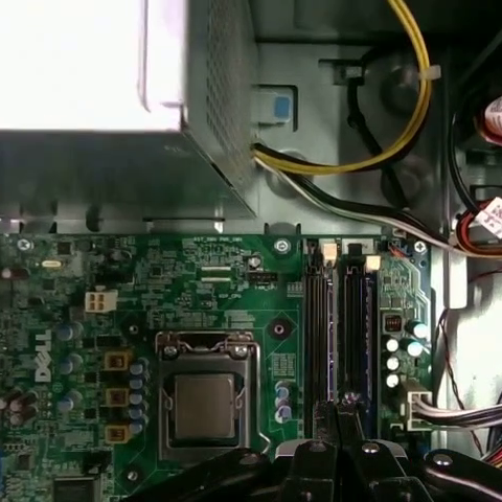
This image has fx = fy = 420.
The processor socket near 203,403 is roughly 3.1 cm across.
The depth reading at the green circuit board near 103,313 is 21.2 cm.
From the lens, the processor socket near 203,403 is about 20.7 cm away.
